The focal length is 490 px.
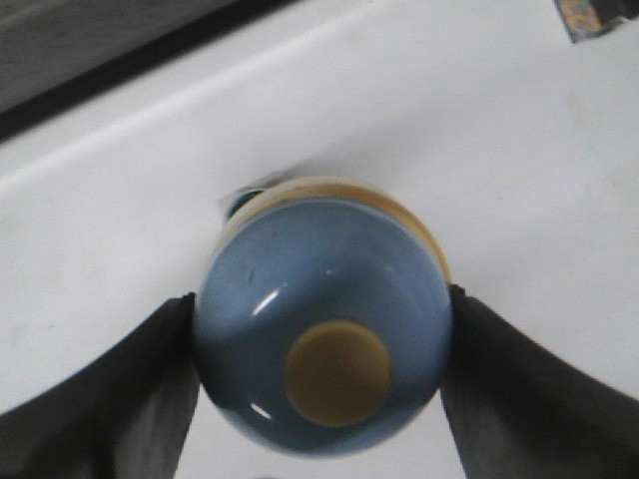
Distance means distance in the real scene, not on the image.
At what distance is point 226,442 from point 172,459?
0.160 metres

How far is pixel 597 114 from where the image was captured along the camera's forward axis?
271mm

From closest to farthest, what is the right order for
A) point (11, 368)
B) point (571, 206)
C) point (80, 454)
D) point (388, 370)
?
1. point (80, 454)
2. point (388, 370)
3. point (11, 368)
4. point (571, 206)

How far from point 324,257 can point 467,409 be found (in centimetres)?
4.4

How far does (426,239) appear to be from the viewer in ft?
0.766

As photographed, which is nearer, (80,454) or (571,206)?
(80,454)

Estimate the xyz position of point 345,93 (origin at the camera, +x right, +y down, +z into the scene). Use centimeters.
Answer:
(1.4, -6.6, 25.9)

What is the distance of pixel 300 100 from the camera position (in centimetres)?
25.7

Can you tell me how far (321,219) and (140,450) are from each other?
2.04 inches

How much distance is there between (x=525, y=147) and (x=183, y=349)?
0.736ft

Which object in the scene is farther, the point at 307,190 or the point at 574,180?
the point at 574,180

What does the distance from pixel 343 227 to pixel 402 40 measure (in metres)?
0.197

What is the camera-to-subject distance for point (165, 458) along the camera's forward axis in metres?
0.096

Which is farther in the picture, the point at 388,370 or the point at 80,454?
the point at 388,370

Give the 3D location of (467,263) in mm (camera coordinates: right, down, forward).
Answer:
(78, 25, 261)

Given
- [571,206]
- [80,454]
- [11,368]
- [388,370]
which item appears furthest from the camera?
[571,206]

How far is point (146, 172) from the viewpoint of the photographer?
9.78 inches

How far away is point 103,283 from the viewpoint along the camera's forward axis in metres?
0.244

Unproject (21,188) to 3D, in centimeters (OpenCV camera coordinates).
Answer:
(-14.7, -1.4, 24.2)

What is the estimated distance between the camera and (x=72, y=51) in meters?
0.193

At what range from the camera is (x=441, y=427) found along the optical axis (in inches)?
10.08

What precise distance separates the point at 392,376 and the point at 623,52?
0.267m

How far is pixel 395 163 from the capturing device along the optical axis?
0.853ft
